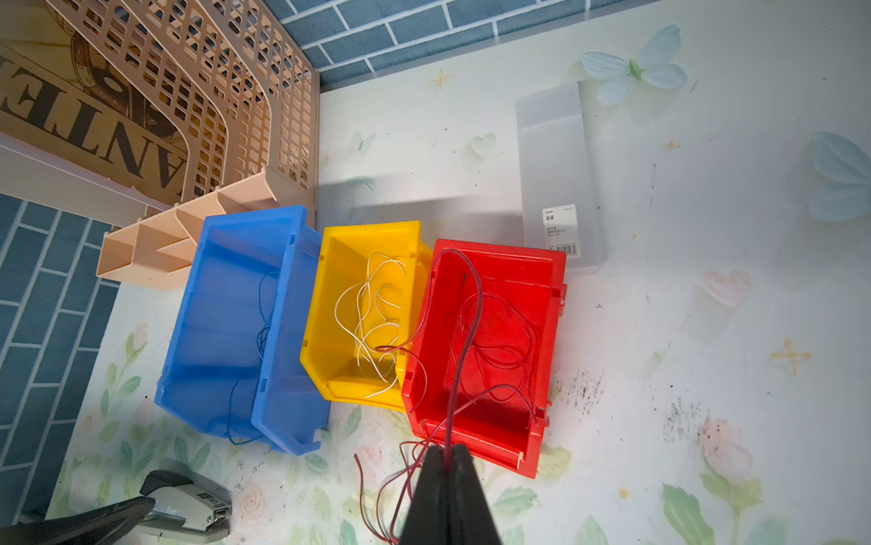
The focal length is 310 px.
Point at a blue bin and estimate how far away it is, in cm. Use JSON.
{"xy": [258, 250], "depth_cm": 42.1}
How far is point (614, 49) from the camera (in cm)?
38.2
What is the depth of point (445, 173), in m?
0.42
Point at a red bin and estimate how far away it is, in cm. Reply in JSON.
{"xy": [521, 275], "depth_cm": 31.8}
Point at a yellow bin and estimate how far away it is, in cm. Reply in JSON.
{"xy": [349, 377], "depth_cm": 35.3}
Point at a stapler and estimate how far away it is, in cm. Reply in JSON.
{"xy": [188, 515], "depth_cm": 37.9}
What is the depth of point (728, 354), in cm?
26.9
